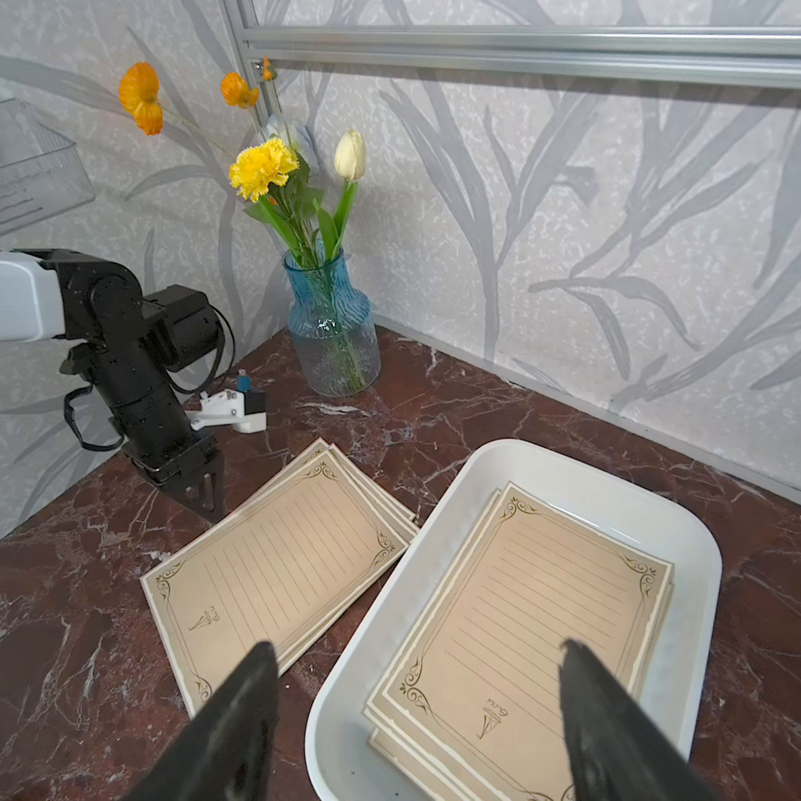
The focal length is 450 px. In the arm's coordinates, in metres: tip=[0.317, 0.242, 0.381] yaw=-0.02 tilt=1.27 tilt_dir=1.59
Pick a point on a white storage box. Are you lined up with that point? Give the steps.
White storage box: at (698, 548)
Spot straight below the gripper: below the picture
Error right in the picture: about 0.228 m
Error up in the picture: about 0.186 m
Picture right, in the arm's axes = (cos(yaw), sin(yaw)) = (cos(-0.02), sin(-0.02)) = (1.000, -0.020)
Picture up, in the arm's axes = (-sin(yaw), cos(yaw)) = (0.020, 1.000)
Move = error right * picture right + error up * picture up = 0.228 * (1.000, -0.020) + 0.186 * (0.020, 1.000) = (0.232, 0.181) m
New position = tip + move = (0.317, 0.242) + (0.232, 0.181) = (0.549, 0.423) m
Distance to move = sqrt(0.232^2 + 0.181^2) = 0.294 m
Lined up (within 0.02 m)? 0.294 >= 0.02, so no
